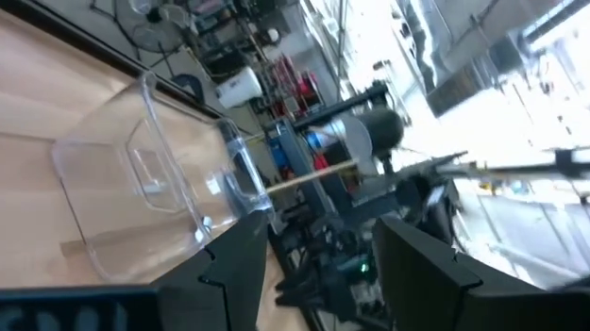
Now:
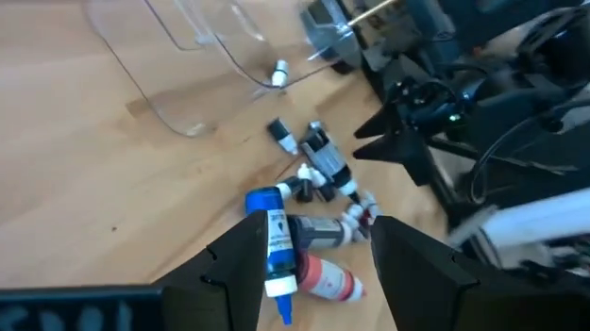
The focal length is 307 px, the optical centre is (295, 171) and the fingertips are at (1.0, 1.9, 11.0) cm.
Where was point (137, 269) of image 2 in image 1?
out of view
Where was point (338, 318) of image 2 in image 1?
out of view
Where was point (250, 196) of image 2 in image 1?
out of view
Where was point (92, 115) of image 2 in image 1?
[26, 252]
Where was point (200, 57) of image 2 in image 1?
[150, 206]
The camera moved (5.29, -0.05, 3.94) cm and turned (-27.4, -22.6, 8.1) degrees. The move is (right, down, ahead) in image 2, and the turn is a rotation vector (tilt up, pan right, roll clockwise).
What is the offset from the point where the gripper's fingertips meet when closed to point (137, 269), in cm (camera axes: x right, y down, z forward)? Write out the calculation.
In image 1: out of view, so can't triangulate
Estimated depth ≈ 18.6 cm
Right of the camera = (x − centre x) × depth ÷ focal length = (137 − 295) × 18.6 ÷ 307 = -9.6 cm
Down from the camera = (y − centre y) × depth ÷ focal length = (269 − 171) × 18.6 ÷ 307 = 5.9 cm
From the fingertips = (right, down, depth) − fingertips = (-9.6, 5.9, 18.6) − (1.0, 1.9, 11.0) = (-10.6, 4.0, 7.6) cm
Is that point where the fingertips would close? no
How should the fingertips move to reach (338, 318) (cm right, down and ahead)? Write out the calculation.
In image 1: out of view, so can't triangulate
Estimated depth ≈ 28.1 cm
Right of the camera = (x − centre x) × depth ÷ focal length = (338 − 295) × 28.1 ÷ 307 = 3.9 cm
Down from the camera = (y − centre y) × depth ÷ focal length = (318 − 171) × 28.1 ÷ 307 = 13.5 cm
From the fingertips = (right, down, depth) − fingertips = (3.9, 13.5, 28.1) − (1.0, 1.9, 11.0) = (2.9, 11.6, 17.1) cm
Is that point where the fingertips would close? no
